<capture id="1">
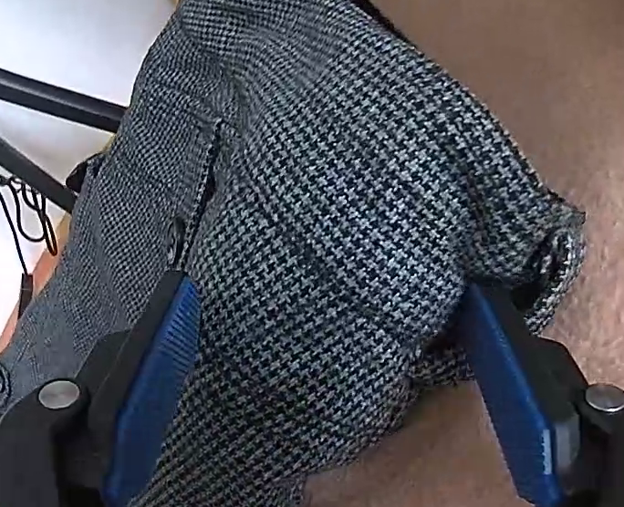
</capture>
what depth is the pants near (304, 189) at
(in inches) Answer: Along the camera's viewing axis, the pants near (304, 189) are 4.5in out.
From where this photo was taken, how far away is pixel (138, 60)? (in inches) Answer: Along the camera's viewing axis, pixel (138, 60) is 15.4in out.
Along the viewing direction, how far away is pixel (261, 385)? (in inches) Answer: The photo places pixel (261, 385) at a depth of 4.9in.
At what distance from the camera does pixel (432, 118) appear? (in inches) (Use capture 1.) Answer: Measured from the camera, pixel (432, 118) is 4.1in away.
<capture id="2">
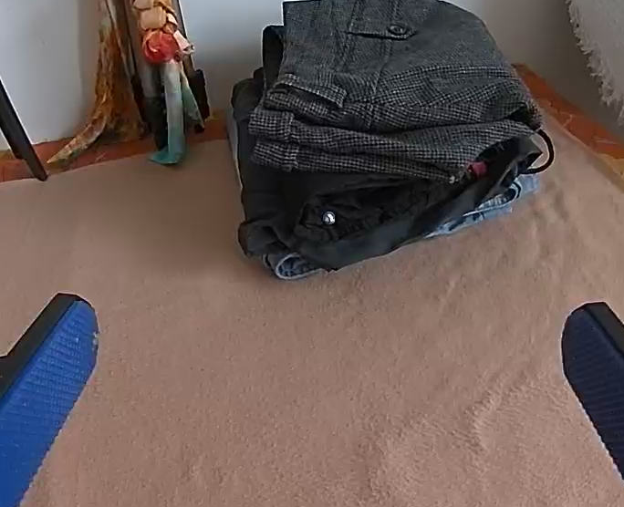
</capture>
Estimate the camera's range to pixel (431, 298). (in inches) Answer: The range from the camera to pixel (431, 298) is 16.4in.
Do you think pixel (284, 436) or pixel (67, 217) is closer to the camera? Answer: Of pixel (284, 436) and pixel (67, 217), the shallower in depth is pixel (284, 436).
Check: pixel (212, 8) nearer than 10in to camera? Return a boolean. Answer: false
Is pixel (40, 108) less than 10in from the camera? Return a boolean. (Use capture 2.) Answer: false
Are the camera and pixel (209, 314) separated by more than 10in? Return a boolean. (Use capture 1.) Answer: false
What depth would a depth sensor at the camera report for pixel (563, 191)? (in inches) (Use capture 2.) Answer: Along the camera's viewing axis, pixel (563, 191) is 19.5in out.
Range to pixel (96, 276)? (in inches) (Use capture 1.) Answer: From the lens, pixel (96, 276) is about 9.4in away.
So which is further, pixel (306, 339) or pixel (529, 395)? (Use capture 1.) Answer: For pixel (306, 339) versus pixel (529, 395), the deeper object is pixel (306, 339).
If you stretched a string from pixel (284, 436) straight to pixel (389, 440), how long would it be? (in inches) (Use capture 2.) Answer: A straight line from pixel (284, 436) to pixel (389, 440) would be 2.5in long.
